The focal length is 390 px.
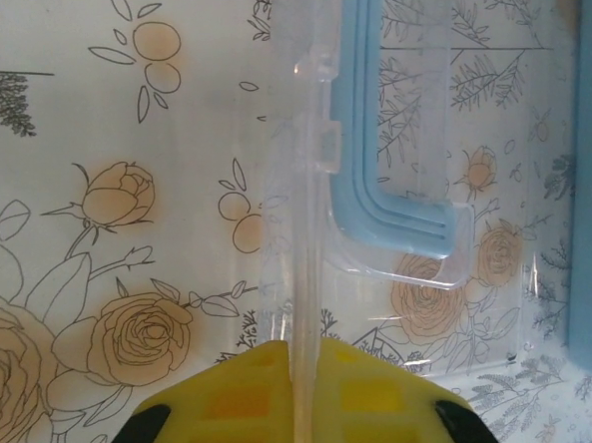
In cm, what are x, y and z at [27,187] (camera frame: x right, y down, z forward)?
(-6.7, -0.9, 9.5)

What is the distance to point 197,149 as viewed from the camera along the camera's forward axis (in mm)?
113

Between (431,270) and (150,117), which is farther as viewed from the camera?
(431,270)

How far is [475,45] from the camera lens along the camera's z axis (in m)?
0.161

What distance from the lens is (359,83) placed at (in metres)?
0.134

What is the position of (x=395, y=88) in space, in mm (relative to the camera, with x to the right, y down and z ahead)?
(37, -50, 143)

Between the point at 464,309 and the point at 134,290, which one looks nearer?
the point at 134,290

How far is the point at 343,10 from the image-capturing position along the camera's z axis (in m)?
0.132

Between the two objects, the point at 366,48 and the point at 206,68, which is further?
the point at 366,48

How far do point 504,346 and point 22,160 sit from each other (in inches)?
7.59

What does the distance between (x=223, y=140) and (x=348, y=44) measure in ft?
0.184

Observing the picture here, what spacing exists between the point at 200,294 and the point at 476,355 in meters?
0.122

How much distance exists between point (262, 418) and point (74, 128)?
85mm

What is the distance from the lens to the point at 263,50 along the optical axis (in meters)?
0.121

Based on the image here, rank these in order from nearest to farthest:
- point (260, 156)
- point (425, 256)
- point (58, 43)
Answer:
point (58, 43)
point (260, 156)
point (425, 256)

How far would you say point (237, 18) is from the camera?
11.7cm

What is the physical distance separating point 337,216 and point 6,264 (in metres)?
0.094

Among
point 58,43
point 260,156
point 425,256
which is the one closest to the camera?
point 58,43

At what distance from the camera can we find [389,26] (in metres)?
0.142

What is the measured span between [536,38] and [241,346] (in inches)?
7.42

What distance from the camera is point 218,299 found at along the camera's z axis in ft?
0.384

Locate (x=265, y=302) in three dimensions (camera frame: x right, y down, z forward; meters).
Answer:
(-0.010, 0.026, 0.123)

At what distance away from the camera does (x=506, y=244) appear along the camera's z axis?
17.2 centimetres
